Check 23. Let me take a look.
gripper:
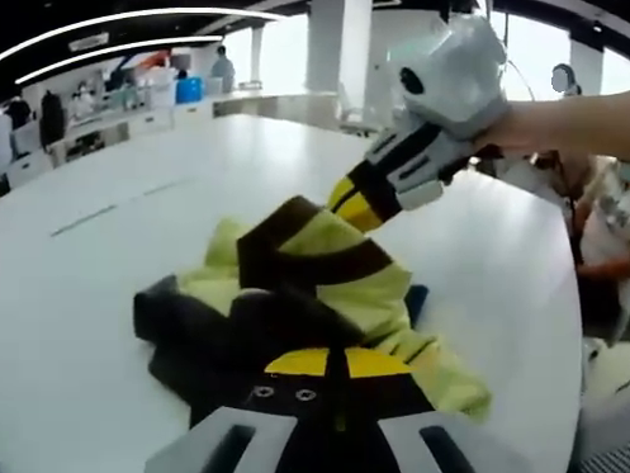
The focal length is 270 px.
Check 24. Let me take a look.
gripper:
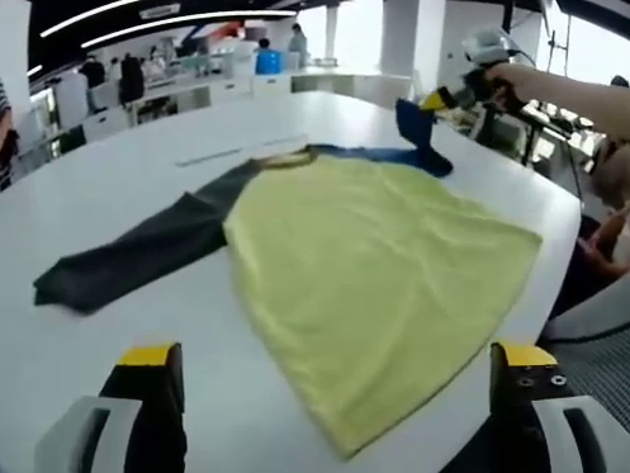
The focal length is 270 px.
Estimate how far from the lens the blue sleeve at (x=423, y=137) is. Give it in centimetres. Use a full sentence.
Along the camera's viewing axis, the blue sleeve at (x=423, y=137) is 44 cm out.

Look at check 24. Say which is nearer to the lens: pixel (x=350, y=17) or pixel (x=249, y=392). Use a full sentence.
From the camera's viewpoint, the closer of pixel (x=350, y=17) and pixel (x=249, y=392) is pixel (x=249, y=392).

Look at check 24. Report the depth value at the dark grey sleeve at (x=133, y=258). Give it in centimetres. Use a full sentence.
The camera's distance to the dark grey sleeve at (x=133, y=258) comes out to 26 cm.

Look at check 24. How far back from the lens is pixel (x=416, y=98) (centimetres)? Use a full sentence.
Pixel (x=416, y=98) appears at a camera distance of 309 cm.

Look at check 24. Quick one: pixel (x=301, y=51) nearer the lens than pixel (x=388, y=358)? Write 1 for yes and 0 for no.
0

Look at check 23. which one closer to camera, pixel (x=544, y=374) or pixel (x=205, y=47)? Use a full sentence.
Out of pixel (x=544, y=374) and pixel (x=205, y=47), closest to the camera is pixel (x=544, y=374).

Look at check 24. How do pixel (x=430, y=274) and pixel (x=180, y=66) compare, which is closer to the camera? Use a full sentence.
Of pixel (x=430, y=274) and pixel (x=180, y=66), the camera is closer to pixel (x=430, y=274).

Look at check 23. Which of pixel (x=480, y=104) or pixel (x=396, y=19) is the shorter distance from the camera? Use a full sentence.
The nearer to the camera, of pixel (x=480, y=104) and pixel (x=396, y=19), is pixel (x=480, y=104).

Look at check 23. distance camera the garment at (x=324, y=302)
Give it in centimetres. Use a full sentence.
From where the picture was taken, the garment at (x=324, y=302) is about 14 cm away.

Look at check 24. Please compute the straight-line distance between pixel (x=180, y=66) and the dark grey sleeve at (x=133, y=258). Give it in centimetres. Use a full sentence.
Measured point to point, pixel (x=180, y=66) and the dark grey sleeve at (x=133, y=258) are 600 cm apart.

